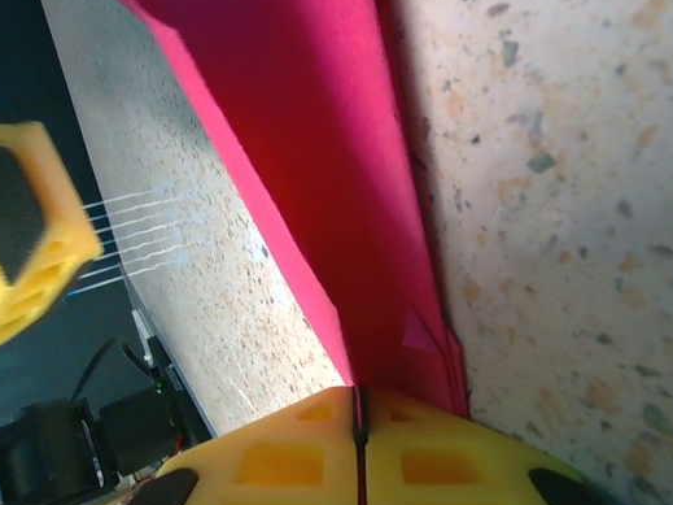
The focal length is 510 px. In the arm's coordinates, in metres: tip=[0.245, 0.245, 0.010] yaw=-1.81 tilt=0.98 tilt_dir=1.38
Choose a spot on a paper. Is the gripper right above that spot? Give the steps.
Paper: pixel (288, 103)
Spot straight below the gripper: (397, 395)
Gap right in the picture ≈ -0.018 m
Gap up in the picture ≈ 0.053 m
Picture right, in the arm's axes = (cos(yaw), sin(yaw)) = (cos(-1.81), sin(-1.81)) = (-0.237, -0.972)
Picture up, in the arm's axes = (-sin(yaw), cos(yaw)) = (0.972, -0.237)
Move = gap right × picture right + gap up × picture up = -0.018 × (-0.237, -0.972) + 0.053 × (0.972, -0.237) = (0.056, 0.005) m
New position = tip + move = (0.245, 0.245) + (0.056, 0.005) = (0.301, 0.250) m
Length of the move = √(0.056² + 0.005²) = 0.056 m
Lined up (within 0.02 m)? 0.056 ≥ 0.02, so no
